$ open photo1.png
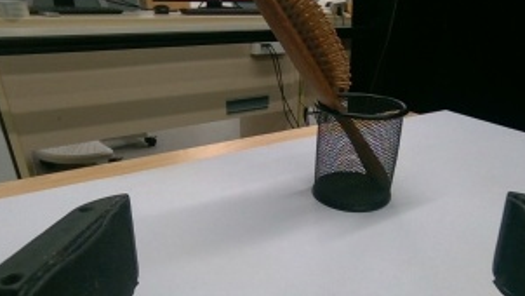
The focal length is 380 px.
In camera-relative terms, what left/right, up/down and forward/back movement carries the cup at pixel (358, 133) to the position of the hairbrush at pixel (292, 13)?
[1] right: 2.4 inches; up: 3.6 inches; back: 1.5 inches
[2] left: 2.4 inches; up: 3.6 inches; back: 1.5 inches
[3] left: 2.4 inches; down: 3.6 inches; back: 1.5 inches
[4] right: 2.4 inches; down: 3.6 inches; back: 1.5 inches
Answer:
[2]
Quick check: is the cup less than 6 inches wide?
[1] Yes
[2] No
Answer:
[1]
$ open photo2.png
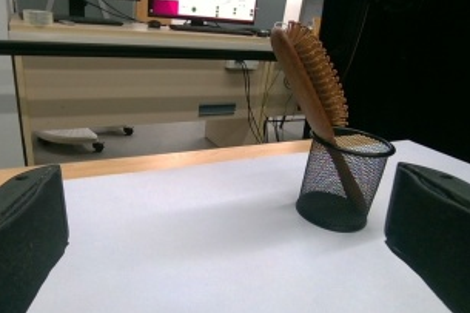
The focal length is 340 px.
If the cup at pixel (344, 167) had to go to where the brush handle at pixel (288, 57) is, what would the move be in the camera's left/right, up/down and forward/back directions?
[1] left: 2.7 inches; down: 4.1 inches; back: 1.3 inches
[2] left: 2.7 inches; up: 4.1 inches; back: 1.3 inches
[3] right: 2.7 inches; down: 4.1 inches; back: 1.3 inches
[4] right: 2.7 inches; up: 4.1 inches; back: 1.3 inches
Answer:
[2]
